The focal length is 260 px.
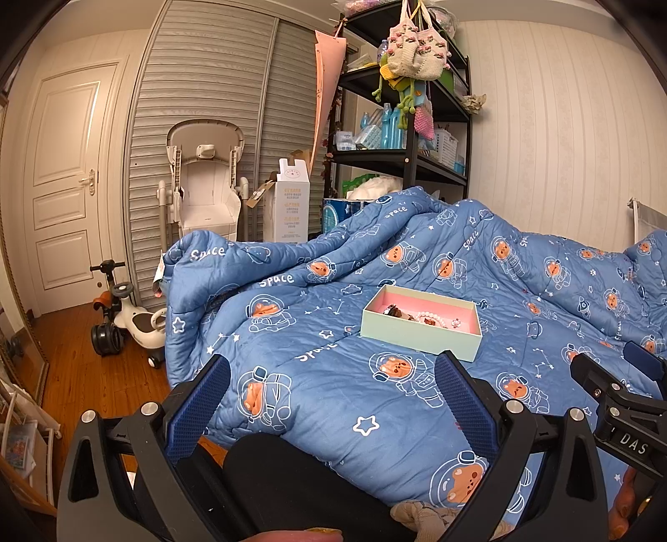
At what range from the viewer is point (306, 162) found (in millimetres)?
824

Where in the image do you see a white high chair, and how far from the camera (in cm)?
(204,187), 130.4 cm

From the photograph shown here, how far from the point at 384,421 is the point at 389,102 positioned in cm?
135.2

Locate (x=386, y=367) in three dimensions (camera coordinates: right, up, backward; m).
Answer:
(0.073, -0.119, -0.333)

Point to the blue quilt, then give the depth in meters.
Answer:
(333, 375), 0.305 meters

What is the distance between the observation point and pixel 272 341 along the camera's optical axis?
14.11 inches

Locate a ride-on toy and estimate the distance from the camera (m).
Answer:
[124, 321], 1.059 m

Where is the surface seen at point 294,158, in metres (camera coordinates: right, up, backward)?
(-0.131, 0.417, -0.793)

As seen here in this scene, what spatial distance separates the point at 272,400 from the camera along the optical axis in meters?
0.281

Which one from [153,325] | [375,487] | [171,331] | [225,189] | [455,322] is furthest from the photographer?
[225,189]

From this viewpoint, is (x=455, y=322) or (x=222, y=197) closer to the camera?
(x=455, y=322)

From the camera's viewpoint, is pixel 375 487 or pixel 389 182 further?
pixel 389 182

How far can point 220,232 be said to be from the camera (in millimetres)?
1283

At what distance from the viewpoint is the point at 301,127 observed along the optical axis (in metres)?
1.680

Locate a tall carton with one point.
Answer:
[291, 208]

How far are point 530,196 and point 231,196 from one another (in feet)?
5.807

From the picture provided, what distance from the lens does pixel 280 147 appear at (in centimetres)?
162.5

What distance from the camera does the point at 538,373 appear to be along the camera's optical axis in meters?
0.312

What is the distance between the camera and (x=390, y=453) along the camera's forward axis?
0.665ft

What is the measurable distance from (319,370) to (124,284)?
1.456 metres

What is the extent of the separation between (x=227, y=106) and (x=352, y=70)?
32.33 inches

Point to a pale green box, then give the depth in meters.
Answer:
(417, 333), 0.376 meters
